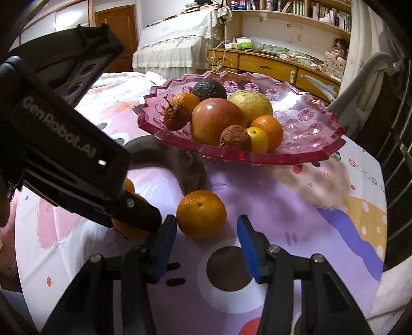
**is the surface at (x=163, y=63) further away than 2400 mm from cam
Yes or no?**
no

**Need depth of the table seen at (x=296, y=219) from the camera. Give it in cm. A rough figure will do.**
14 cm

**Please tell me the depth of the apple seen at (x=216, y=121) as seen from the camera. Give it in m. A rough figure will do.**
0.15 m

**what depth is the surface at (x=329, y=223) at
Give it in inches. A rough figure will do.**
5 in

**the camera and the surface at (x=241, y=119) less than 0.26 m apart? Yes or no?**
yes

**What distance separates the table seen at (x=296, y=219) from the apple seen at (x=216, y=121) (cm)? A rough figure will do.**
13 cm

